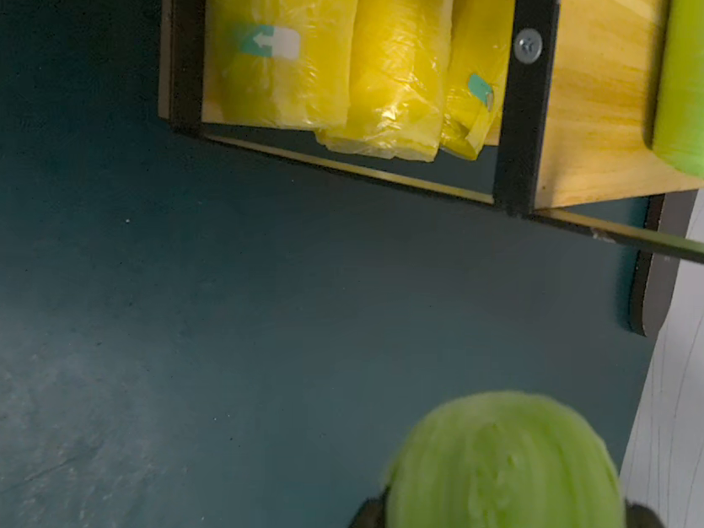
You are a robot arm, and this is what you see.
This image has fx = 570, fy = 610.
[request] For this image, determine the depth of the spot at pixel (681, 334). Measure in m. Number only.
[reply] 0.757
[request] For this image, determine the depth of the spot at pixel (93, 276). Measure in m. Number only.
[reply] 0.251
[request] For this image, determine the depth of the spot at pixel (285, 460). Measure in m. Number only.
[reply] 0.336
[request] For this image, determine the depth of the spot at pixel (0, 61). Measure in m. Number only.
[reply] 0.216
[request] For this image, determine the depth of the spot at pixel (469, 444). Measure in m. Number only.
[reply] 0.087
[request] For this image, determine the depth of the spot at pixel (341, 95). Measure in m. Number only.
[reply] 0.219
